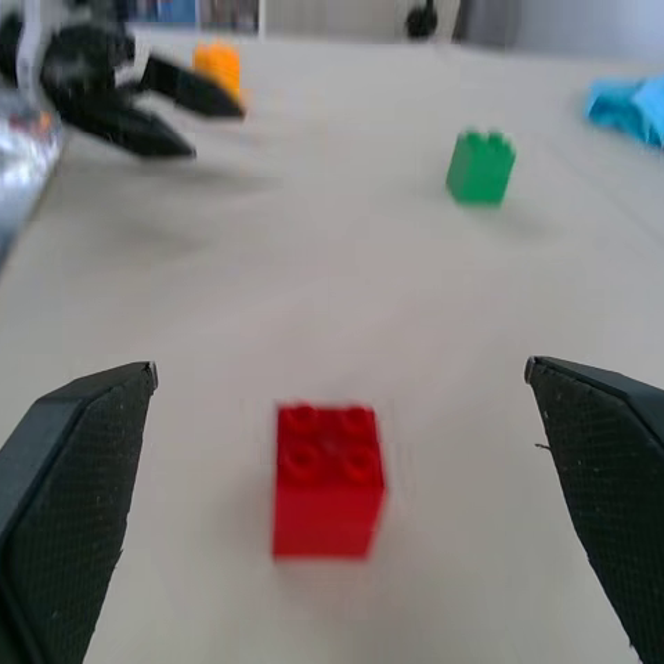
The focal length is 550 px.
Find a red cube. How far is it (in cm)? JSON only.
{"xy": [329, 462], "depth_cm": 15.7}
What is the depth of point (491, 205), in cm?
37.4
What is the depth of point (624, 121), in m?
0.54
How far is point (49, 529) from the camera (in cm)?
6.2
